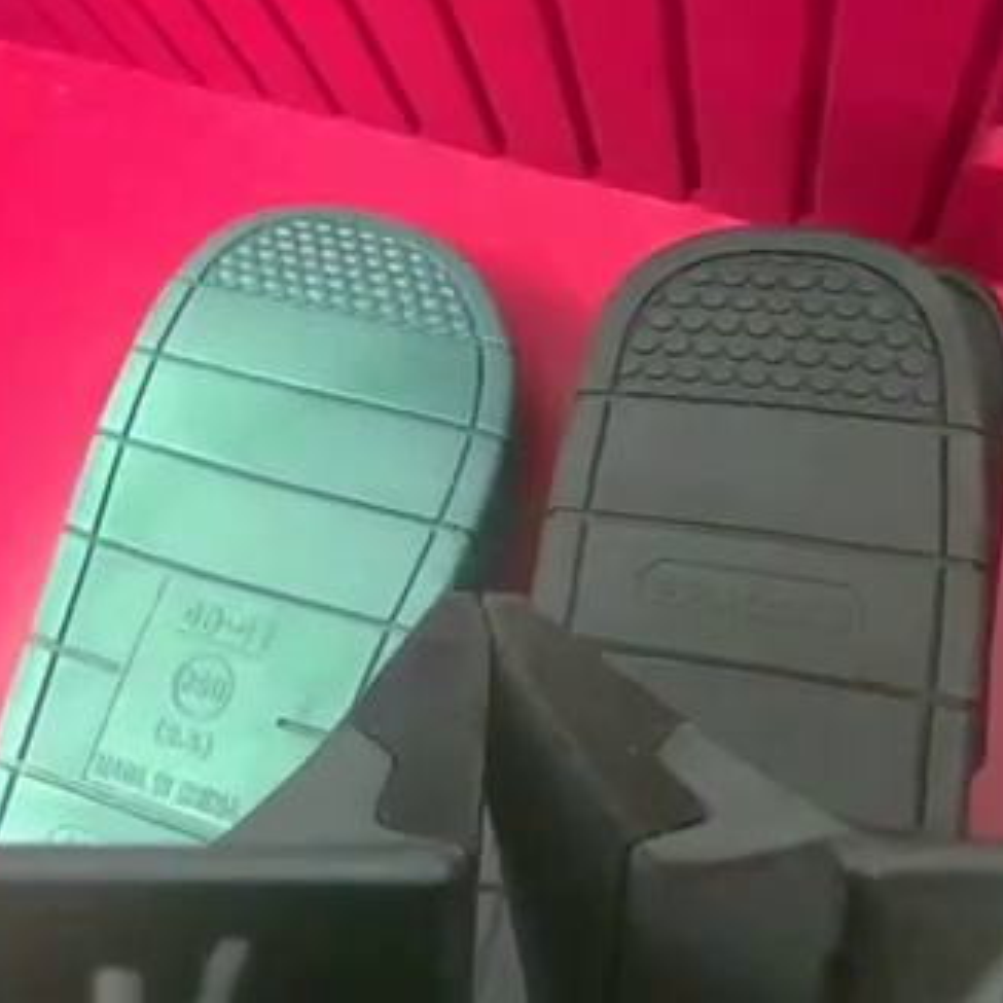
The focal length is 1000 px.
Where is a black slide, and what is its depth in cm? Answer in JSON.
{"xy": [779, 498], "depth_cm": 18.1}
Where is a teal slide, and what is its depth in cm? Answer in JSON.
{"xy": [297, 452], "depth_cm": 23.7}
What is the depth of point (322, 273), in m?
0.266
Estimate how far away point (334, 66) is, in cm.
31.6
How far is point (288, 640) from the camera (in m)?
0.217
